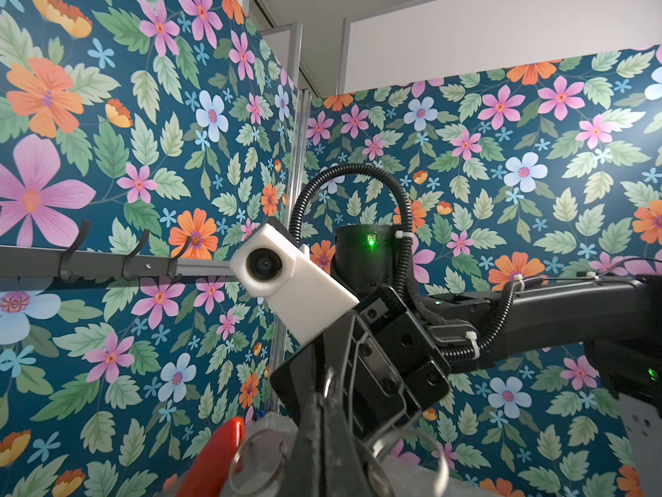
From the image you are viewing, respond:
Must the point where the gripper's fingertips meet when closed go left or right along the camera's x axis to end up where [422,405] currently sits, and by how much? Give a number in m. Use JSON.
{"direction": "right", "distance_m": 0.056}

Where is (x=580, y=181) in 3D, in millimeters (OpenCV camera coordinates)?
(568, -142, 645)

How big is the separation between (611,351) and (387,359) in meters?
0.318

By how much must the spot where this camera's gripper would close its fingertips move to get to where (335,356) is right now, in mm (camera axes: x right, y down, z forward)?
(5, 2, 53)

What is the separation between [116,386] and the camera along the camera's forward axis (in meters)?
0.443

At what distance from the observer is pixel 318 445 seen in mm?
70

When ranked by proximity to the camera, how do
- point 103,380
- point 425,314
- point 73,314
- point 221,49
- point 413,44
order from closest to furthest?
point 425,314
point 73,314
point 103,380
point 221,49
point 413,44

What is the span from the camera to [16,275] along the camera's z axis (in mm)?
301

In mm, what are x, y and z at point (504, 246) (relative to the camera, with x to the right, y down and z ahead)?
(425, -4, 691)

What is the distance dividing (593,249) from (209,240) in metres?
0.848

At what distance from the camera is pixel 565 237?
2.127 feet

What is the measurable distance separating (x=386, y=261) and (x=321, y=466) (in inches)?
7.97

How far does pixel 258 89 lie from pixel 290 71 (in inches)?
13.50

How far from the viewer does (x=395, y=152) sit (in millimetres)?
804

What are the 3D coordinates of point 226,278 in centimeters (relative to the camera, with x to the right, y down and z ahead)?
(-25.1, 6.9, 66.1)

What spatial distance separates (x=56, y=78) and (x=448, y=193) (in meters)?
0.771

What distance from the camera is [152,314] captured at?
493 millimetres

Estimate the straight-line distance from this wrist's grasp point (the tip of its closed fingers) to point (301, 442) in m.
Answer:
0.023

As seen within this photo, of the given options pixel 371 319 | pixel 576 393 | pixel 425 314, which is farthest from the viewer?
pixel 576 393

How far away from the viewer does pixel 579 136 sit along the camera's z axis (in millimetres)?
652

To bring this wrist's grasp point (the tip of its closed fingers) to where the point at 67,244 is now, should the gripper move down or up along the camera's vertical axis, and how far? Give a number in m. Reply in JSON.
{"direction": "up", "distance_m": 0.057}

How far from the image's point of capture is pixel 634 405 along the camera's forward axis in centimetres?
31.5

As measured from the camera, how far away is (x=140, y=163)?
1.485 feet

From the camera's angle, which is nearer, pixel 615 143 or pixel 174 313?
pixel 174 313

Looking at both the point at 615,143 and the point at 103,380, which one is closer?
the point at 103,380

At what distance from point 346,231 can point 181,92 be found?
0.456 meters

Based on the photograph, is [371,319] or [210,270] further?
[210,270]
